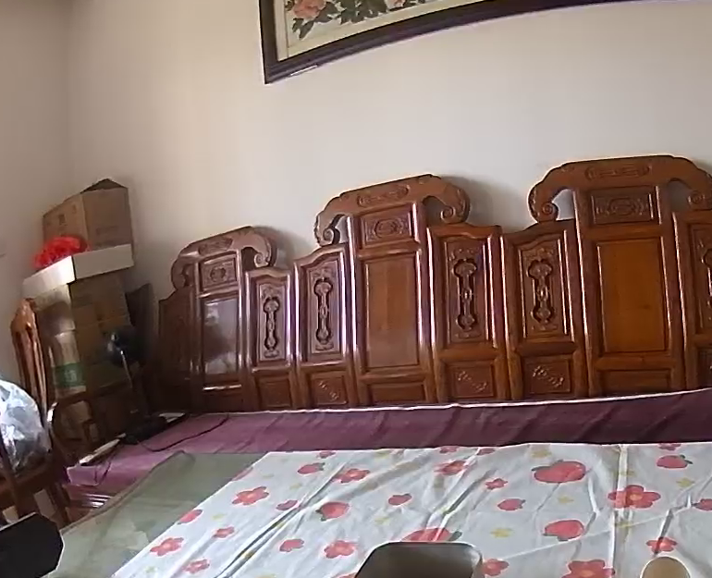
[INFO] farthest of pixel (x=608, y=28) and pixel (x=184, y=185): pixel (x=184, y=185)
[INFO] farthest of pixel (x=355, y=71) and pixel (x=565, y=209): pixel (x=355, y=71)
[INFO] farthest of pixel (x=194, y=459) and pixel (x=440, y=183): pixel (x=440, y=183)
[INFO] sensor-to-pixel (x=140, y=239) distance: 2.4 m
